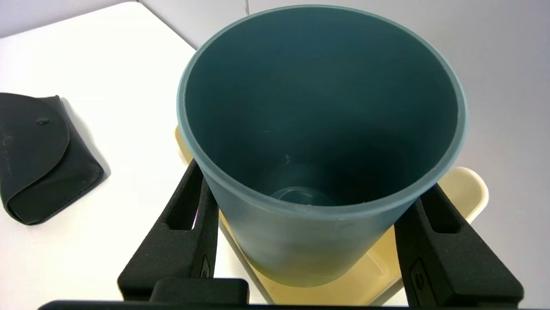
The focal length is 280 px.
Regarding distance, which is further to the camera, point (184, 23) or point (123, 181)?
point (184, 23)

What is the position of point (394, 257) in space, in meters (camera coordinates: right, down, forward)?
(0.093, 0.080, 0.220)

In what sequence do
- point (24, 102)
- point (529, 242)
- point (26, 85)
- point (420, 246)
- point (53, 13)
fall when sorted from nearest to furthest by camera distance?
point (420, 246) < point (529, 242) < point (24, 102) < point (26, 85) < point (53, 13)

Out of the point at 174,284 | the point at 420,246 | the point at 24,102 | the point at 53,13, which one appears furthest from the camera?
the point at 53,13

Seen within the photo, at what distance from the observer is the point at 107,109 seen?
1.123 ft

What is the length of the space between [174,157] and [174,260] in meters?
0.241

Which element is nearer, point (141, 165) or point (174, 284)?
point (174, 284)

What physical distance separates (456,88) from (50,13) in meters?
0.649

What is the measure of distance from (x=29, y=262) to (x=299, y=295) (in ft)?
0.712

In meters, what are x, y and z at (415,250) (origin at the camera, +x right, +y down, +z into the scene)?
(0.042, 0.029, 0.085)

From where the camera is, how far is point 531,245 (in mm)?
188

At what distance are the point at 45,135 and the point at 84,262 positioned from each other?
0.446 ft

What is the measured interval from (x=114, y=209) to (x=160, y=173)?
5.1 centimetres

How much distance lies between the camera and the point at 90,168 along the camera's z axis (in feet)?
0.874

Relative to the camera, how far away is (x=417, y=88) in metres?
0.091

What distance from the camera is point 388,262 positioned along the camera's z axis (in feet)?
0.720

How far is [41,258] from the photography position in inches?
8.84

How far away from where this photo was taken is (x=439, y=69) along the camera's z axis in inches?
3.16

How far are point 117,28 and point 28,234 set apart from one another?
0.366 m

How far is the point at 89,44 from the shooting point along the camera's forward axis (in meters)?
0.434

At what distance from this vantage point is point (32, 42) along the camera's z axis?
1.451 ft

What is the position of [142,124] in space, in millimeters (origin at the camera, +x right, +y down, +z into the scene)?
(-158, -38, 326)
